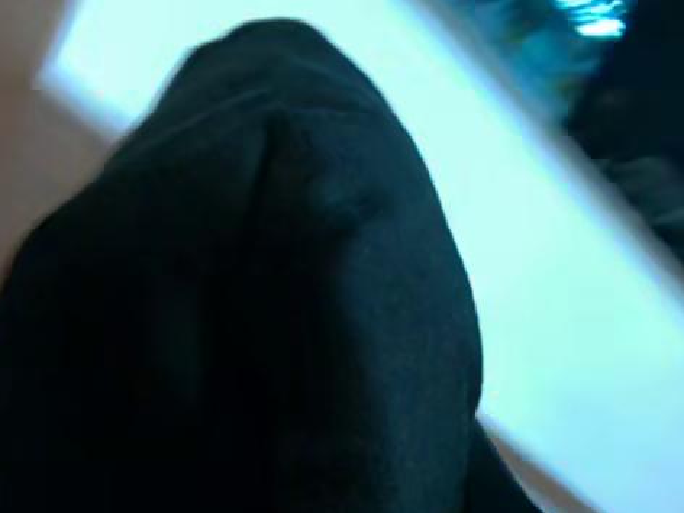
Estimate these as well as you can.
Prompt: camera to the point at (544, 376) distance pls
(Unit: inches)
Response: 27.9 inches.

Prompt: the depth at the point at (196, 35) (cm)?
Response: 55.7 centimetres.

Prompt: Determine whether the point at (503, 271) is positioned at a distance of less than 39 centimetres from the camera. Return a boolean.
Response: False

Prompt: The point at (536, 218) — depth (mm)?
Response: 577 millimetres.

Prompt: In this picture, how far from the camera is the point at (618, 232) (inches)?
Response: 22.3 inches.

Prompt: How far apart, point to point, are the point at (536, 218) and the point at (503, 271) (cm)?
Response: 9.0 centimetres.

